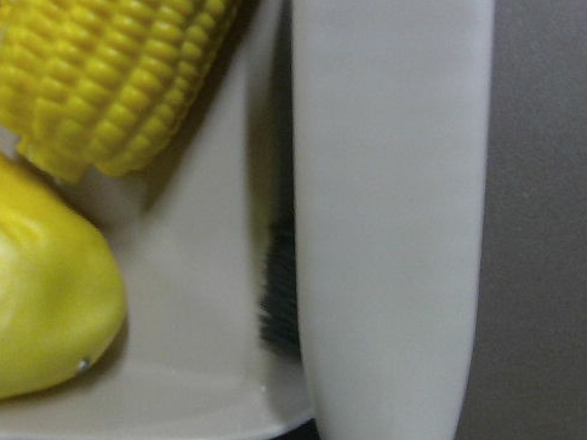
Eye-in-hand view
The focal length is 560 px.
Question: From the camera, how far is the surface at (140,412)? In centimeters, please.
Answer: 16.0 centimeters

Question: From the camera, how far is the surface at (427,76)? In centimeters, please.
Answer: 10.9 centimeters

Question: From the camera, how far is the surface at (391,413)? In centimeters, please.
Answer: 11.7 centimeters

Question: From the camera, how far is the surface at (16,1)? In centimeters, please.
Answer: 14.1 centimeters

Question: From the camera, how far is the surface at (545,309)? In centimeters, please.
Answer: 16.3 centimeters

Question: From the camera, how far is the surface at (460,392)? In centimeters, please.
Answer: 12.0 centimeters

